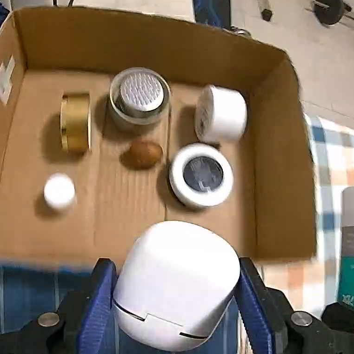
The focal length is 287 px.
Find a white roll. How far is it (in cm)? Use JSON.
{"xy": [222, 112], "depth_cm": 29.6}
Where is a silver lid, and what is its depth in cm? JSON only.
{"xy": [139, 99], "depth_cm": 28.9}
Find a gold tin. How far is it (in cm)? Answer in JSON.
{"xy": [74, 121], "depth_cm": 25.5}
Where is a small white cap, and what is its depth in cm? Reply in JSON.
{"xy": [59, 192], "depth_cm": 25.5}
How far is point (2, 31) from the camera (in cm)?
21.5
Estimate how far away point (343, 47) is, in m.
1.679
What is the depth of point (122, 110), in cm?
29.2
